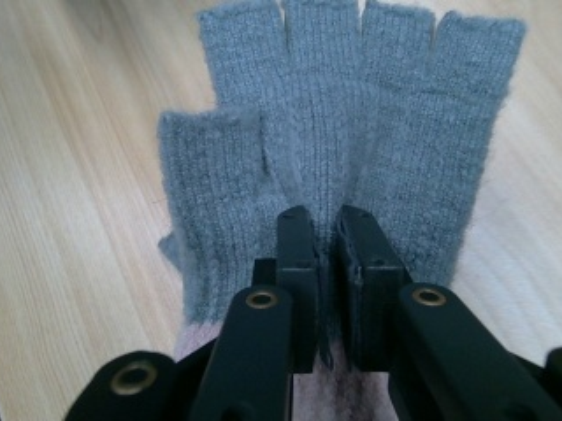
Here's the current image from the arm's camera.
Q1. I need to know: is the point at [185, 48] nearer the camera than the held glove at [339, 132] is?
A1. No

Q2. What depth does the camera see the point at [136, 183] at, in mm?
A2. Close to 212 mm.

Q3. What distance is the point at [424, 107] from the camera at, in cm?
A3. About 11.3 cm.

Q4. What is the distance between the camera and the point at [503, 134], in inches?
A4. Around 7.8 in.

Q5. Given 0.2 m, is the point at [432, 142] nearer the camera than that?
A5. Yes

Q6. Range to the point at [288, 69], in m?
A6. Looks like 0.119 m.

